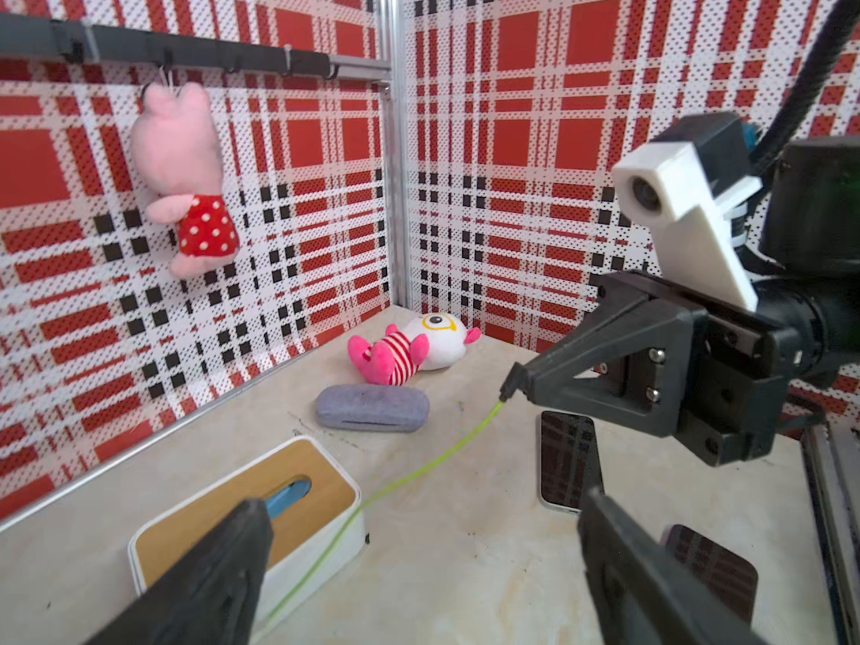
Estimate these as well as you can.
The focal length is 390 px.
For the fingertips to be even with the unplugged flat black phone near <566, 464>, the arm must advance 27.4 centimeters.
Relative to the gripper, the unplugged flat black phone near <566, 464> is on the right.
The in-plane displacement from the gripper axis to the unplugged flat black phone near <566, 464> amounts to 17.6 centimeters right and 29.7 centimeters down.
